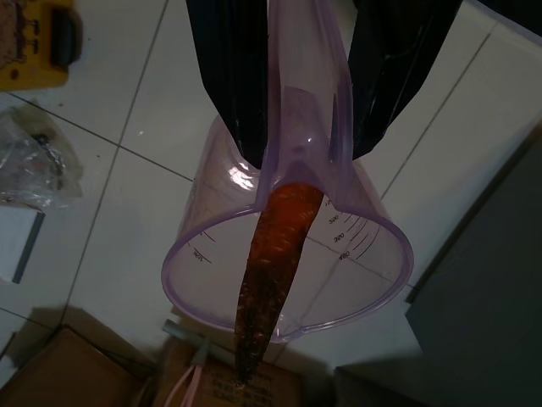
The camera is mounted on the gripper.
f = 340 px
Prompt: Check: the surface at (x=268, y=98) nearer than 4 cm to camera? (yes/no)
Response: no

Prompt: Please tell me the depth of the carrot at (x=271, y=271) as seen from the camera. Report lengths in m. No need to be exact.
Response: 0.10

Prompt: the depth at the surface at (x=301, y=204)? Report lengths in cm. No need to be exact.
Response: 9

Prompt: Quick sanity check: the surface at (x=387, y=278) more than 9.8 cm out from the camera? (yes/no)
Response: yes

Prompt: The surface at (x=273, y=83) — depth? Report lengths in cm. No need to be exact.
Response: 9

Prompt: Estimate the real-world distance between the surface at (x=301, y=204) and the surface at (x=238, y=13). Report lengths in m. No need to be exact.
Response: 0.05

